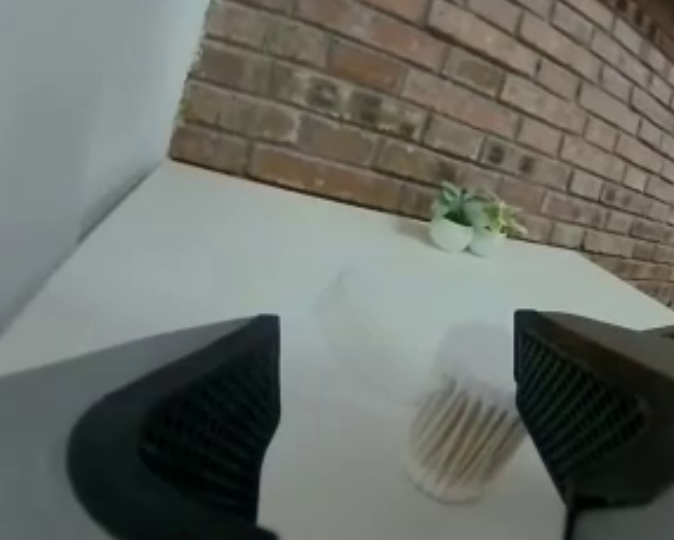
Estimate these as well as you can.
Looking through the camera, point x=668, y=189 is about 29 inches away.
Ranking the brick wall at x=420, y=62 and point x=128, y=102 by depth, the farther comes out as the brick wall at x=420, y=62.
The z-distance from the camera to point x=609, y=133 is 23 inches.
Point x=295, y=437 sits 8 inches from the camera.
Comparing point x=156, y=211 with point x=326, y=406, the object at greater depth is point x=156, y=211.
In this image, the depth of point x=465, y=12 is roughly 17 inches.
